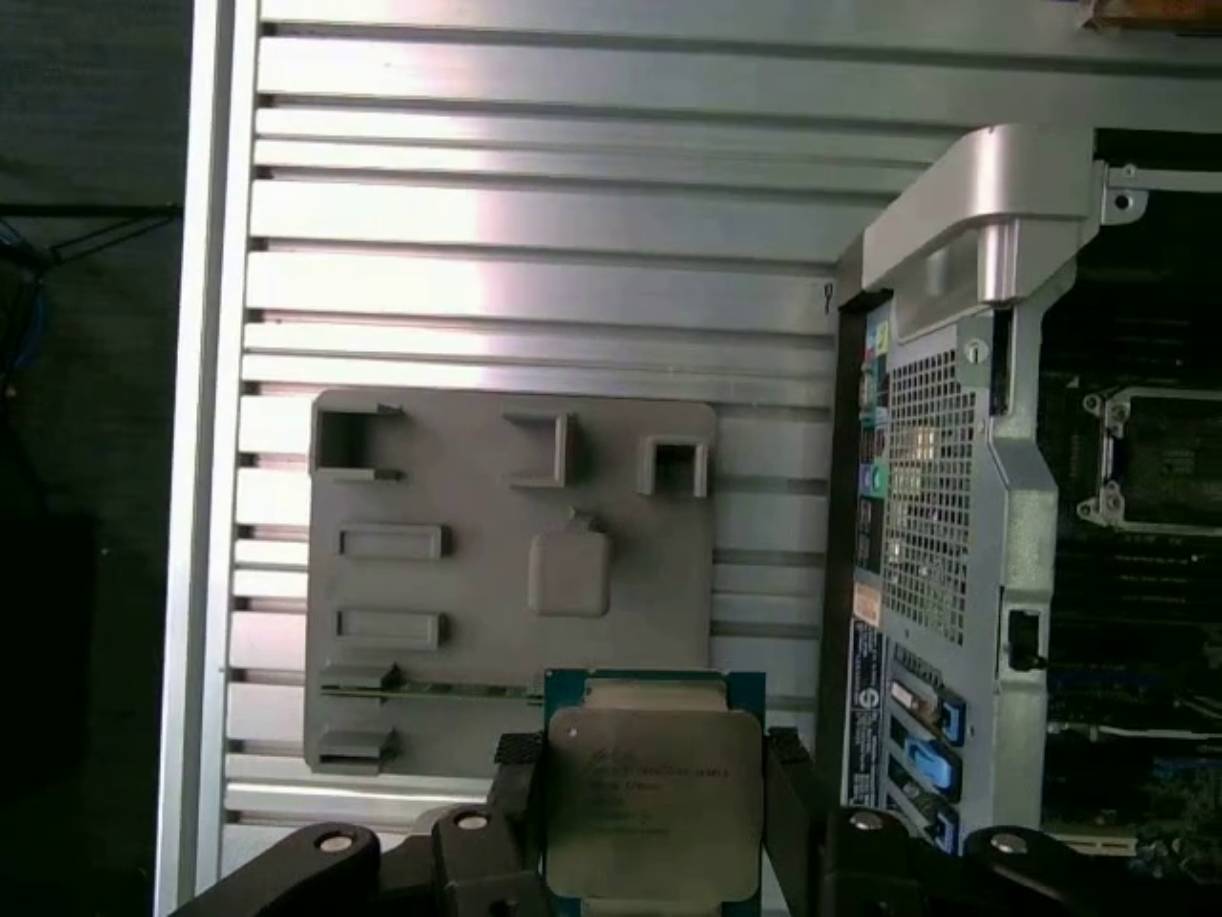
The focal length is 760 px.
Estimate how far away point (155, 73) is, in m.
1.29
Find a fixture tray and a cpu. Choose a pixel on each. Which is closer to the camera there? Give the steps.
Fixture tray: at (459, 669), depth ≈ 41.0 cm
Cpu: at (652, 803), depth ≈ 14.9 cm
Depths: 14.9 < 41.0
Closer: cpu
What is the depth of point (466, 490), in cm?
41.1
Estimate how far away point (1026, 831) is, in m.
0.11
